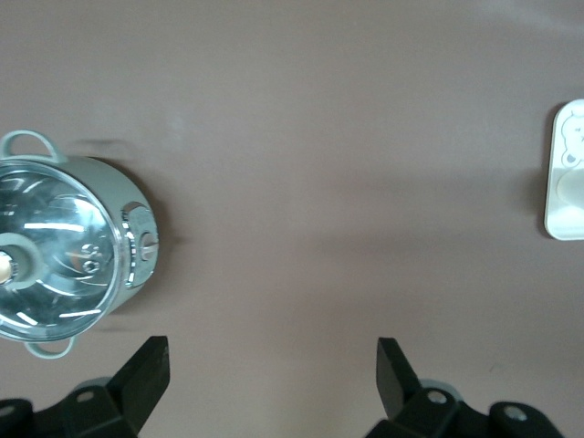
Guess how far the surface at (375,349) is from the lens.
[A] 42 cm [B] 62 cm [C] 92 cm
[B] 62 cm
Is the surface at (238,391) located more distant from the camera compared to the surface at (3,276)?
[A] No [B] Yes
[B] Yes
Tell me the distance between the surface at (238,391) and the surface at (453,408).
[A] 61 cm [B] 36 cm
[A] 61 cm
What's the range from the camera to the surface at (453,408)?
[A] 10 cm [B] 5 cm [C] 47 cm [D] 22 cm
[A] 10 cm
